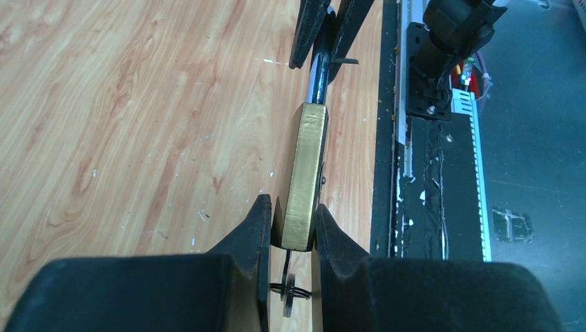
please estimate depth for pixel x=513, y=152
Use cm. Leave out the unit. 45.2
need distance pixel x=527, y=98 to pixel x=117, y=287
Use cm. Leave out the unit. 63.5
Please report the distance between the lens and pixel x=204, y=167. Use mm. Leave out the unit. 385
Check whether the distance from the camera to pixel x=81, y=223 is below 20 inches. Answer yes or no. yes
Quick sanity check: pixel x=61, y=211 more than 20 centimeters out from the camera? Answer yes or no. yes
